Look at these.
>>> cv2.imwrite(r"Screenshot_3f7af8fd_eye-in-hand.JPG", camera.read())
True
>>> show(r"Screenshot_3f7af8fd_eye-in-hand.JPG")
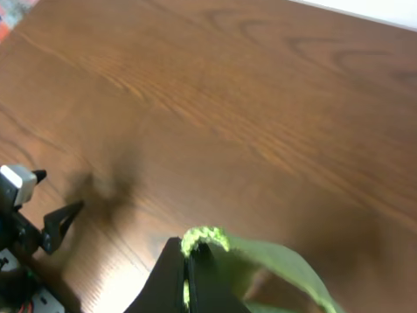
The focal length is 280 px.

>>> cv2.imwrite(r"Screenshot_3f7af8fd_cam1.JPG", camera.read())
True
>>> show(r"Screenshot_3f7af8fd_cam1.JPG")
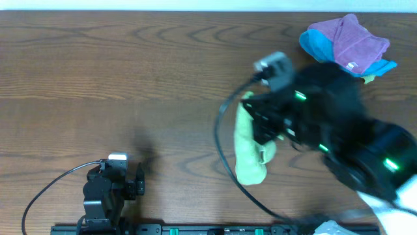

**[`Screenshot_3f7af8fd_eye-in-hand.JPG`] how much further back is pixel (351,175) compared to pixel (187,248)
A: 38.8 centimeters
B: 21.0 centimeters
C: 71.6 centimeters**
A

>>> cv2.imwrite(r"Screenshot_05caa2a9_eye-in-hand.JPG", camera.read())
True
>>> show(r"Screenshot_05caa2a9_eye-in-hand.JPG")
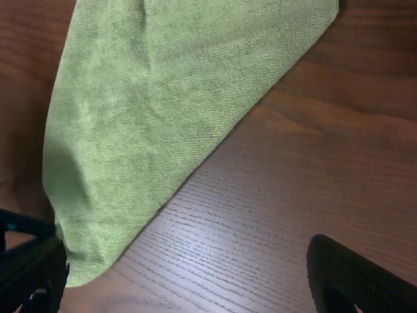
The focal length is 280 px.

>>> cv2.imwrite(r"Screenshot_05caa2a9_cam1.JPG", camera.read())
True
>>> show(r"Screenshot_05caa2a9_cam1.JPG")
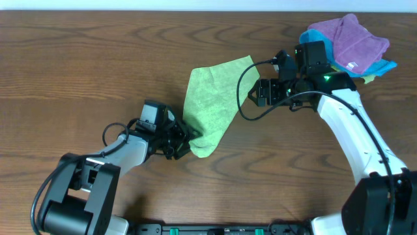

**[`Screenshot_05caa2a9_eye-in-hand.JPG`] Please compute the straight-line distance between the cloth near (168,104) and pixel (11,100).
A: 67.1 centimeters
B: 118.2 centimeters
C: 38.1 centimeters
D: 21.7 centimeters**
D

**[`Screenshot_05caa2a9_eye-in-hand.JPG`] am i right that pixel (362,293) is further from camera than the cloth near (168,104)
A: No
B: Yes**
A

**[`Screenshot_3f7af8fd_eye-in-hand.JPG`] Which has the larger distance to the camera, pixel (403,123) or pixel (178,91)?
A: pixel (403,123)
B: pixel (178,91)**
B

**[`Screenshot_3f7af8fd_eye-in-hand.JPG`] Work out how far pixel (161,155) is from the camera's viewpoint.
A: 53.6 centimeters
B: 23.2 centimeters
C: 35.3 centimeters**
A

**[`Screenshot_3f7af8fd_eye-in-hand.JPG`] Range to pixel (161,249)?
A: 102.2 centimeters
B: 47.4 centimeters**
B

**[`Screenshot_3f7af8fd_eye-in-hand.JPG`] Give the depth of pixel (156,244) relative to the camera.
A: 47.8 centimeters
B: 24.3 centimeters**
A

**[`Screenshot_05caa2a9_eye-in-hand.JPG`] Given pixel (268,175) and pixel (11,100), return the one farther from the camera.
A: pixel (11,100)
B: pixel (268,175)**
A

